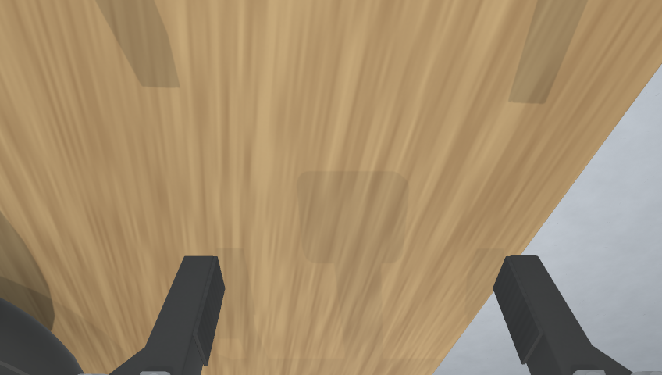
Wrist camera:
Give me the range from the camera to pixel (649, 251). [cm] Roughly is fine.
approximately 111 centimeters

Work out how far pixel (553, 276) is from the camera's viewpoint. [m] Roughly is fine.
approximately 1.19 meters

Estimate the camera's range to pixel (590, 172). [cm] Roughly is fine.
approximately 93 centimeters

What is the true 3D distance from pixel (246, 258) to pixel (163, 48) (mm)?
approximately 91 millimeters

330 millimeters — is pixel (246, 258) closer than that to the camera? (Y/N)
Y

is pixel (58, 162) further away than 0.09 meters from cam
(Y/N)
Y

